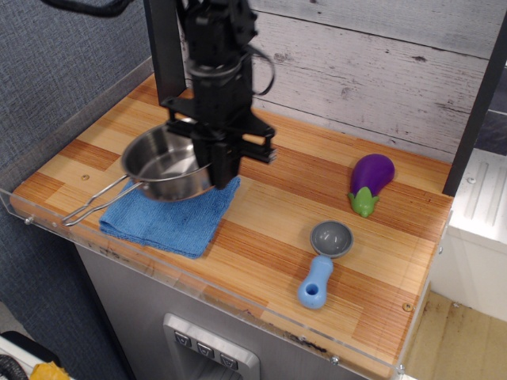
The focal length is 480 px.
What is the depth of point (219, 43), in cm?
32.8
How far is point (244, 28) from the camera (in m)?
0.335
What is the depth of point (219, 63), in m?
0.338
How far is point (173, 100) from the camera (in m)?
0.396
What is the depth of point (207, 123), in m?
0.373
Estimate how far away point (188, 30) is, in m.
0.331
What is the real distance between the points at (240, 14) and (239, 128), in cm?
8.3
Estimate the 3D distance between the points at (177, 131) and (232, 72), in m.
0.089
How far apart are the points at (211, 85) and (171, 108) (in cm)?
6.2
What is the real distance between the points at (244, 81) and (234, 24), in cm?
6.2
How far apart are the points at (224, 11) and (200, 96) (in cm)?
6.4
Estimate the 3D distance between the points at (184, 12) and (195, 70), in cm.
4.0
